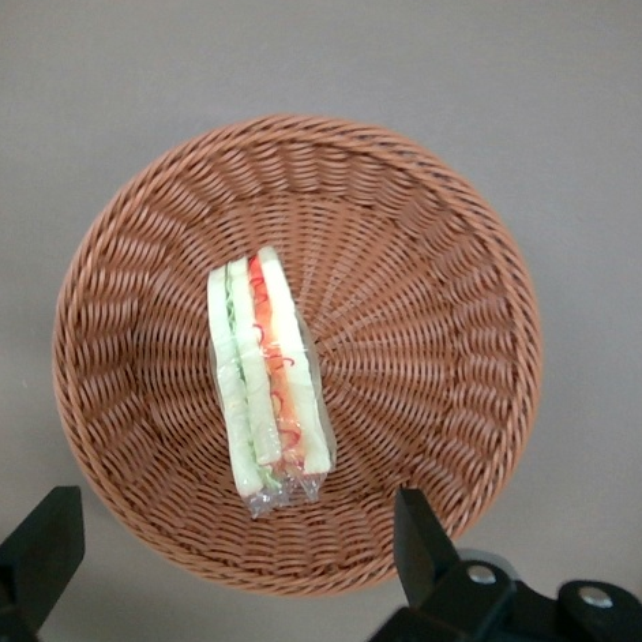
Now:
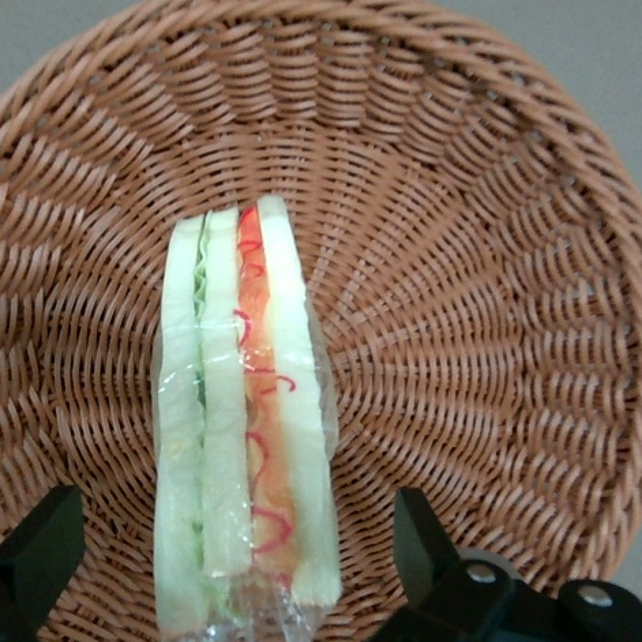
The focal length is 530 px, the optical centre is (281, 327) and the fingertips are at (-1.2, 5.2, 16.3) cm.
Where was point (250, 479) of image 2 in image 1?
[275, 414]
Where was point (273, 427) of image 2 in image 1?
[284, 386]
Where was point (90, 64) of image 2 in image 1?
[146, 191]
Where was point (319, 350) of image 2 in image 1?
[306, 340]
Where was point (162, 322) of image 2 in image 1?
[212, 337]
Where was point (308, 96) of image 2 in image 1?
[280, 177]
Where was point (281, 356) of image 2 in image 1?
[284, 347]
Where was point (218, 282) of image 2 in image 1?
[241, 308]
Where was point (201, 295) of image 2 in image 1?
[232, 317]
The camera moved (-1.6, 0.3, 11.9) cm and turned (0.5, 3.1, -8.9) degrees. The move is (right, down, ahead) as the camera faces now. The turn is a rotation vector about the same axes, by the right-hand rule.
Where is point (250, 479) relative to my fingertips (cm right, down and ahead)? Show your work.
Match in image 1: (275, 414)
Lens distortion: small
With the camera's turn undone = (275, 414) rotated by (-0.5, -3.1, 8.9) degrees = (233, 415)
Disparity in y = 415 - 479 = -64 px
Pixels from centre = 415 - 327 = 88 px
Depth = (focal length * move down - pixels from centre * move ahead) / disparity = (530 * 0.3 - 88 * 11.9) / (-64) = (159 - 1047.2) / (-64) = -888.2 / (-64) = 13.9 cm
Right of the camera = (x - centre x) * depth / focal length = (250 - 281) * 13.9 / 530 = -0.8 cm
Down from the camera = (y - centre y) * depth / focal length = (479 - 327) * 13.9 / 530 = 4.0 cm
From the fingertips = (right, down, depth) - fingertips = (-0.8, 4.0, 13.9) - (-1.2, 5.2, 16.3) = (0.4, -1.2, -2.4) cm
Between the fingers? maybe
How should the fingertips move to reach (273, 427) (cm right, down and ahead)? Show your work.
Match in image 1: (284, 386)
Lens distortion: small
With the camera's turn undone = (284, 386) rotated by (-0.5, -3.1, 8.9) degrees = (246, 388)
Disparity in y = 388 - 427 = -39 px
Pixels from centre = 388 - 327 = 61 px
Depth = (focal length * move down - pixels from centre * move ahead) / disparity = (530 * 0.3 - 61 * 11.9) / (-39) = (159 - 725.9) / (-39) = -566.9 / (-39) = 14.5 cm
Right of the camera = (x - centre x) * depth / focal length = (273 - 281) * 14.5 / 530 = -0.2 cm
Down from the camera = (y - centre y) * depth / focal length = (427 - 327) * 14.5 / 530 = 2.7 cm
From the fingertips = (right, down, depth) - fingertips = (-0.2, 2.7, 14.5) - (-1.2, 5.2, 16.3) = (1.0, -2.5, -1.8) cm
Between the fingers? no
